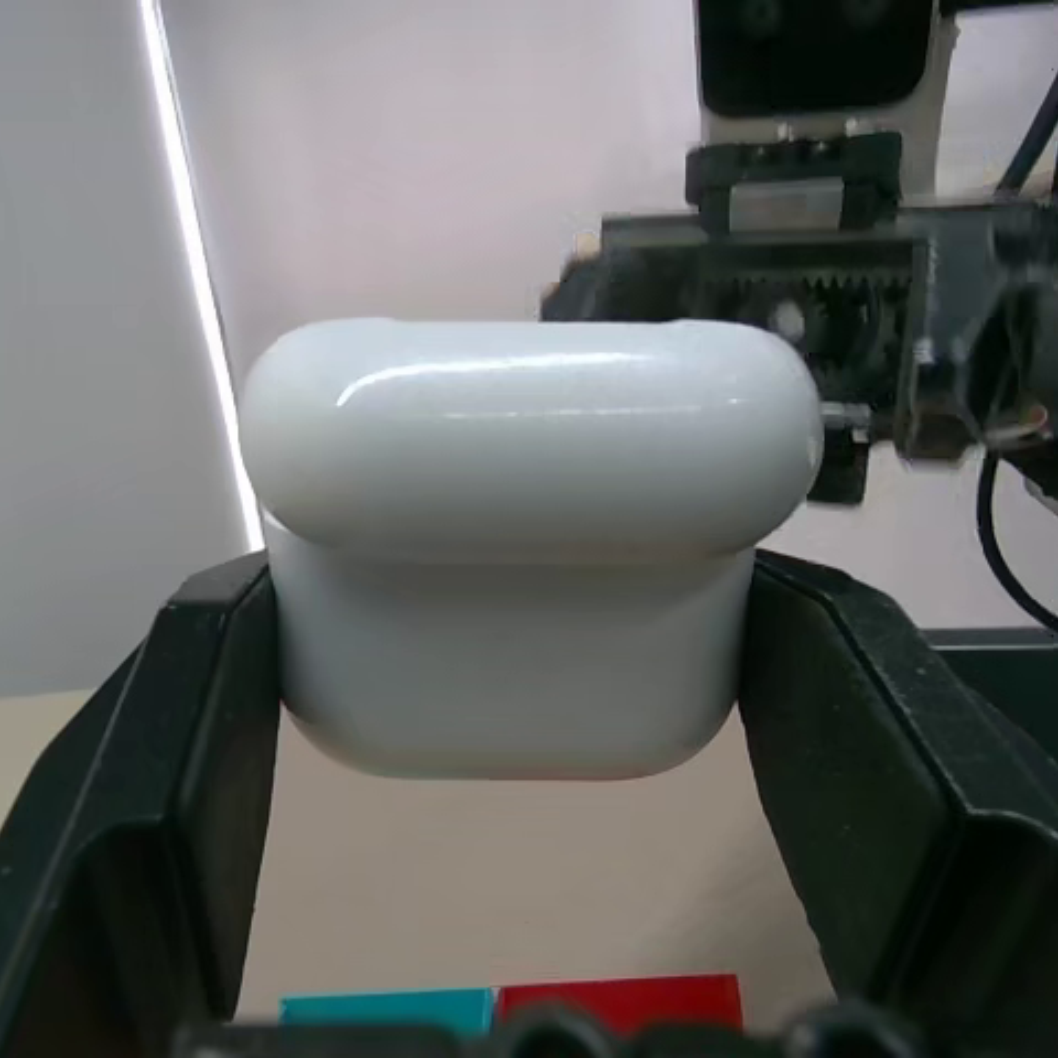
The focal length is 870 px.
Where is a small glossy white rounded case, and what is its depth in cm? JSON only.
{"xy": [519, 512], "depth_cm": 7.4}
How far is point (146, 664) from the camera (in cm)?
7.1
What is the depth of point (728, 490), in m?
0.07
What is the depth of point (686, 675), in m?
0.09
